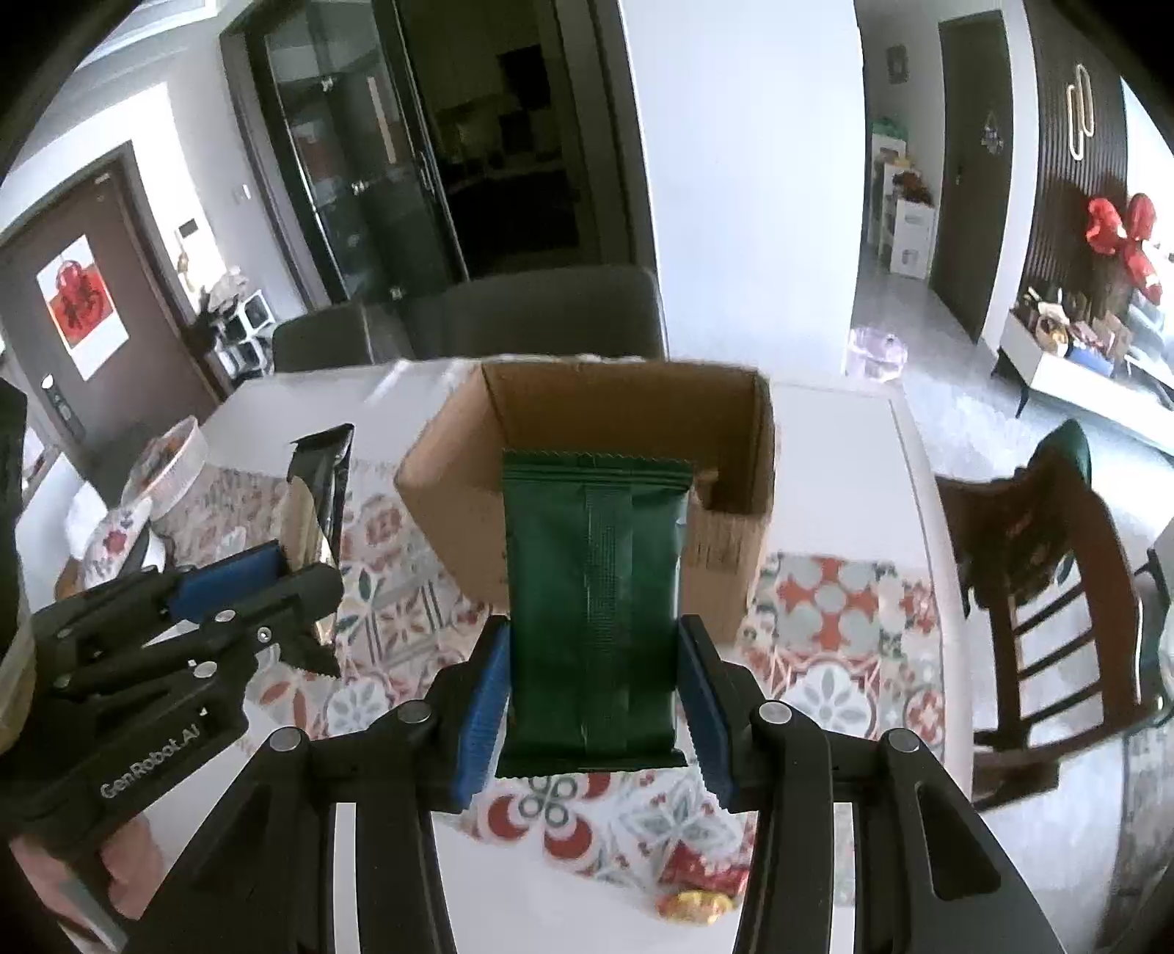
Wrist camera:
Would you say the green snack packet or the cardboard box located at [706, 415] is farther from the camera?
cardboard box

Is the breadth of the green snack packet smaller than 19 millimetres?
no

